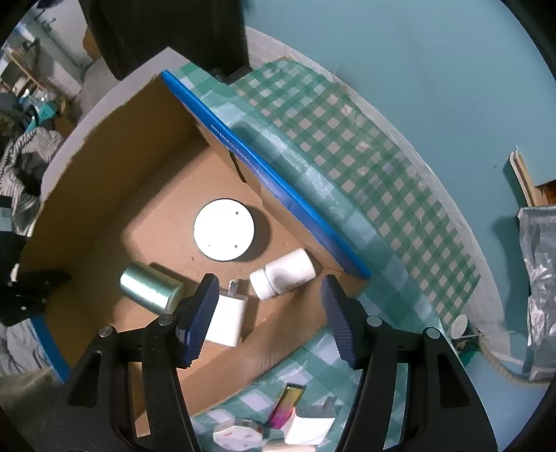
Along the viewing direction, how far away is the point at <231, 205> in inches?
7.8
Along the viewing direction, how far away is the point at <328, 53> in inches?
20.0
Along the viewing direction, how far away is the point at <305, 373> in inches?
8.0
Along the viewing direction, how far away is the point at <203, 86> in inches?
9.8
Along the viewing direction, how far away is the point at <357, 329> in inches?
2.6
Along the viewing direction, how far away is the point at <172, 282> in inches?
7.5
